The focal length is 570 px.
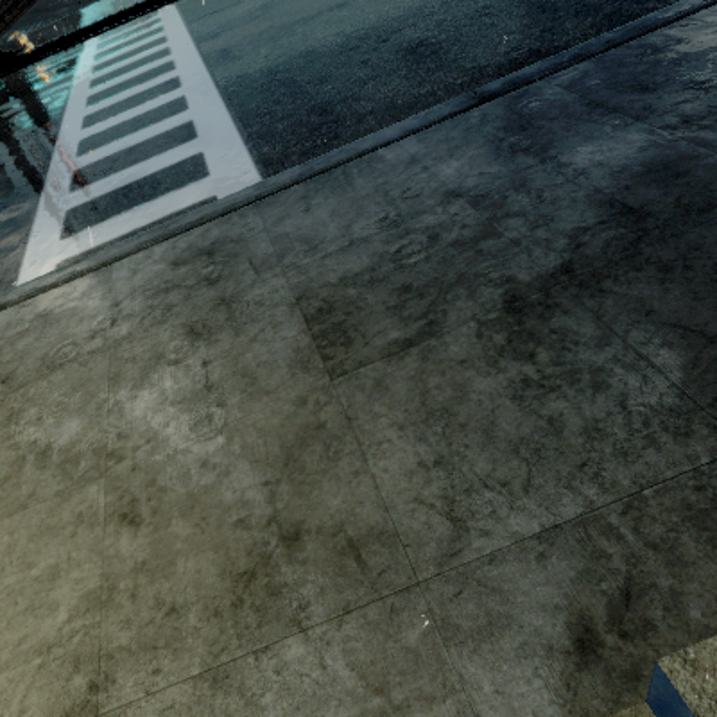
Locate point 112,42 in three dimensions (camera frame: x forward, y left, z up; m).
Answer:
(14.76, 6.63, 8.48)

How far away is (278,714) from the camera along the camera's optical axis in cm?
205

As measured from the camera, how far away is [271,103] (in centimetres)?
762

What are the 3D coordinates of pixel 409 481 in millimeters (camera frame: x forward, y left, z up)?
(2619, -219, -553)

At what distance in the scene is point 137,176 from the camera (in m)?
7.07

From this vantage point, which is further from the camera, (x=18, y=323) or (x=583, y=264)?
(x=18, y=323)

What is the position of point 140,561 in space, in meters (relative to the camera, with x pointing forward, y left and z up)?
(2.65, 1.04, -0.97)

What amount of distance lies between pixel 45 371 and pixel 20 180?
5.98m

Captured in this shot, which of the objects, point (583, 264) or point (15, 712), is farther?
point (583, 264)

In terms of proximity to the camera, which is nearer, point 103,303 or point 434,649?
point 434,649

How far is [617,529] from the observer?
2.26 m

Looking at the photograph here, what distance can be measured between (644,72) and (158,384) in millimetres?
4468

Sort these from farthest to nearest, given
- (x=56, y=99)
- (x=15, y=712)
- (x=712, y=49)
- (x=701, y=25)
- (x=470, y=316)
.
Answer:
1. (x=56, y=99)
2. (x=701, y=25)
3. (x=712, y=49)
4. (x=470, y=316)
5. (x=15, y=712)

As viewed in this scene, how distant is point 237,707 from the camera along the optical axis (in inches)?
82.7

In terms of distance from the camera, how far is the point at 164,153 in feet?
24.3

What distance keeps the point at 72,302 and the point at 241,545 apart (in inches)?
121

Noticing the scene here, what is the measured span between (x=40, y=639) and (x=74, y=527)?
56cm

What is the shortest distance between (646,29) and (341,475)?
16.5 ft

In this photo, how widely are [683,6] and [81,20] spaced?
61.9 ft

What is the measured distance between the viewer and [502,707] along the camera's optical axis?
1931 mm

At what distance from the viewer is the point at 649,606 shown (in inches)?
80.8

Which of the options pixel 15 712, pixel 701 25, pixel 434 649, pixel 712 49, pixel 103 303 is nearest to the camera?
pixel 434 649

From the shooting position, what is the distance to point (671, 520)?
2.24 m
